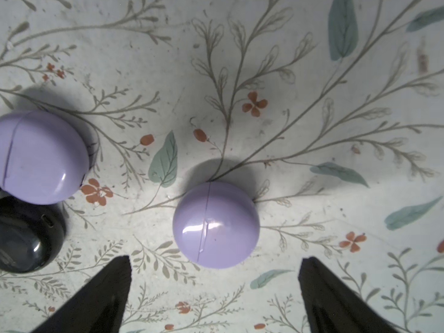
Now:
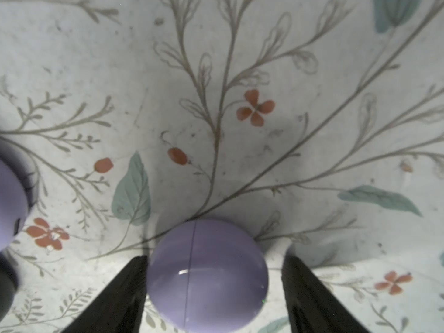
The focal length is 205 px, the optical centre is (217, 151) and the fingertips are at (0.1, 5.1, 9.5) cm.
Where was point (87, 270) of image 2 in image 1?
[122, 223]
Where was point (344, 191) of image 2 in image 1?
[314, 166]
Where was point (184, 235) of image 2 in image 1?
[202, 190]
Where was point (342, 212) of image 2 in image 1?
[313, 182]
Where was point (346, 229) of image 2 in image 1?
[317, 196]
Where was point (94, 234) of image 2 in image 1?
[132, 193]
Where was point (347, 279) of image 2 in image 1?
[318, 237]
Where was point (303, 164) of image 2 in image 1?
[286, 145]
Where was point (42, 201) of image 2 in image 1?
[97, 165]
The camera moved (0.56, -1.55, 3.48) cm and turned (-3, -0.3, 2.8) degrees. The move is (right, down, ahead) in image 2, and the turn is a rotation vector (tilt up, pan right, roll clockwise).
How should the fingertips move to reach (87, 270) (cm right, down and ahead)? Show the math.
In image 1: (122, 223)
Lens distortion: small
Without the rotation = (122, 223) rotated by (3, 0.3, -2.8) degrees = (128, 215)
Parallax in y = 215 - 270 = -55 px
Pixels from centre = 215 - 151 = 64 px
Depth = (focal length · move down - pixels from centre · move ahead) / parallax = (205 · (-1.55) - 64 · 3.48) / (-55) = (-317.75 - 222.72) / (-55) = -540.47 / (-55) = 9.8 cm
Right of the camera ≈ -6.3 cm
Down from the camera ≈ 5.4 cm
Offset = (right, down, depth) - fingertips = (-6.3, 5.4, 9.8) - (0.1, 5.1, 9.5) = (-6.4, 0.3, 0.3) cm
Would closing now pinch that exact spot? no
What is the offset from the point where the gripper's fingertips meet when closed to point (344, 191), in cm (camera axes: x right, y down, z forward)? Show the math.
In image 1: (314, 166)
Lens distortion: small
Without the rotation = (314, 166) rotated by (3, 0.3, -2.8) degrees = (315, 150)
Parallax in y = 150 - 191 = -41 px
Pixels from centre = 150 - 151 = -1 px
Depth = (focal length · move down - pixels from centre · move ahead) / parallax = (205 · (-1.55) - (-1) · 3.48) / (-41) = (-317.75 - (-3.48)) / (-41) = -314.27 / (-41) = 7.7 cm
Right of the camera = (x - centre x) · depth / focal length = (344 - 217) · 7.7 / 205 = 4.8 cm
Down from the camera = (y - centre y) · depth / focal length = (191 - 151) · 7.7 / 205 = 1.5 cm
Offset = (right, down, depth) - fingertips = (4.8, 1.5, 7.7) - (0.1, 5.1, 9.5) = (4.7, -3.6, -1.8) cm
Would closing now pinch that exact spot? no
